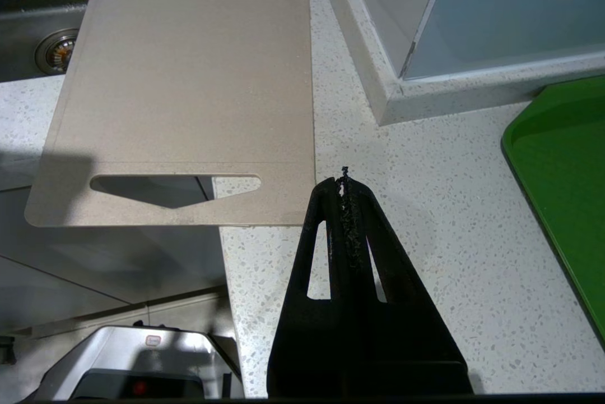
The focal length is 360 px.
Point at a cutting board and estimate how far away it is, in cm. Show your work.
Location: (188, 107)
Opposite edges: (54, 113), (312, 113)
Span in the image = 312 - 54 = 258 px
Real span: about 25.0 cm
Distance from the camera = focal length * real span / span in the image = 360 * 25.0 / 258 = 34.9 cm
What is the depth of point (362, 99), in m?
0.366
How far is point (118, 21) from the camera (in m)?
0.392
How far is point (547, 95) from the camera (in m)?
0.350
